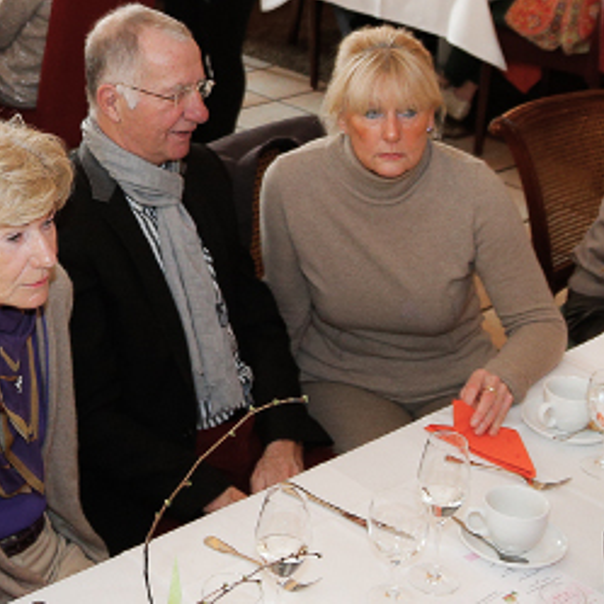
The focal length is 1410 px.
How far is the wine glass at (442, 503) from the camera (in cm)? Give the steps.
Edges: (445, 429), (437, 595)
Actual span: about 21.6 cm
Span in pixels = sqrt((445 - 437)^2 + (595 - 429)^2) = 166 px
Distance from the camera = focal length * actual span / span in pixels = 1410 * 21.6 / 166 = 183.5 cm
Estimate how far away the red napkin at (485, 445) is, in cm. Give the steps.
Edges: (447, 429), (534, 477)
Actual span: about 15.0 cm
Span in pixels = sqrt((534 - 447)^2 + (477 - 429)^2) = 99 px
Distance from the camera = focal length * actual span / span in pixels = 1410 * 15.0 / 99 = 213.6 cm
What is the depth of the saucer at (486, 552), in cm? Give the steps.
Edges: (462, 542), (567, 549)
Actual span: about 13.6 cm
Span in pixels = sqrt((567 - 462)^2 + (549 - 542)^2) = 105 px
Distance from the camera = focal length * actual span / span in pixels = 1410 * 13.6 / 105 = 182.6 cm
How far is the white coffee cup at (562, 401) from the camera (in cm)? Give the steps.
Edges: (564, 375), (564, 436)
Actual span: about 9.4 cm
Span in pixels = 436 - 375 = 61 px
Distance from the camera = focal length * actual span / span in pixels = 1410 * 9.4 / 61 = 217.3 cm
